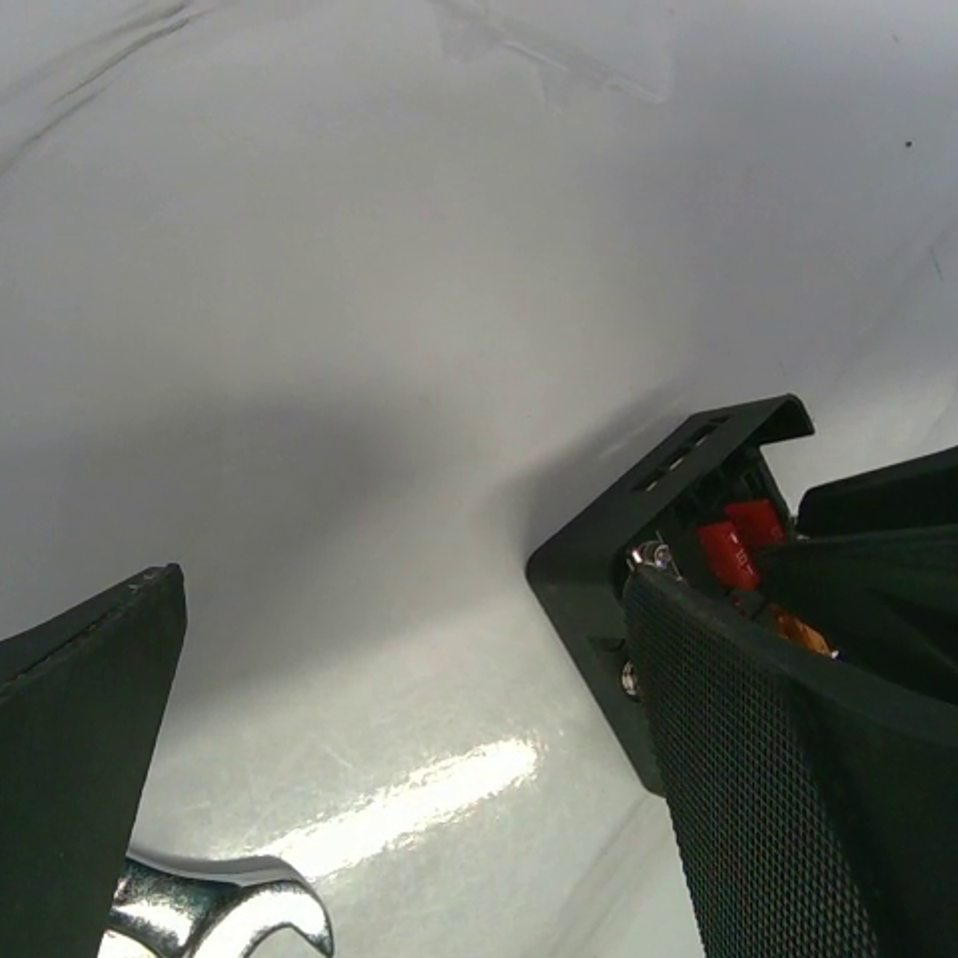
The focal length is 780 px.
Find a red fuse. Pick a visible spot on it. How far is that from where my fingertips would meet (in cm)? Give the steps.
Where the fingertips would meet: pixel (370, 576), depth ~ 15.0 cm
Red fuse: pixel (733, 569), depth ~ 20.6 cm
Ahead = object depth - fingertip depth = 20.6 - 15.0 = 5.6 cm
Right of the fingertips ~ 9.4 cm
Down from the fingertips ~ 0.5 cm
Distance = sqrt(ahead**2 + right**2 + down**2) = sqrt(5.6**2 + 9.4**2 + 0.5**2) = 11.0 cm
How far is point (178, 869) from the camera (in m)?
0.164
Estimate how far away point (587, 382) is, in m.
0.226
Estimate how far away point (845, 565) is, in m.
0.180
